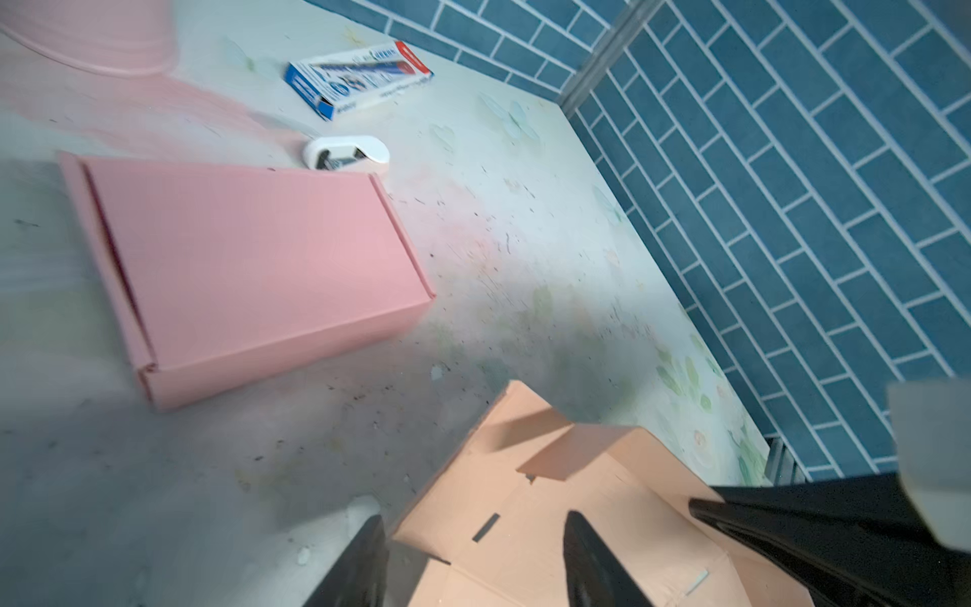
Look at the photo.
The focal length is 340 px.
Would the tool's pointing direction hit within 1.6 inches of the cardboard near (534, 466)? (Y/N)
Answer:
N
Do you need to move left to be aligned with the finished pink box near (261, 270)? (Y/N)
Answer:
Y
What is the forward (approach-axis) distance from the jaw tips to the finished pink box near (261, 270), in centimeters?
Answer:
Estimated 10.9 centimeters.
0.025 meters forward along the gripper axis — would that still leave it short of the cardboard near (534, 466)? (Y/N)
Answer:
Y
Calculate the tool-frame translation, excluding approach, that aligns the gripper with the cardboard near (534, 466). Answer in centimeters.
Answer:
You'd move 3.1 centimeters right and 4.0 centimeters down.
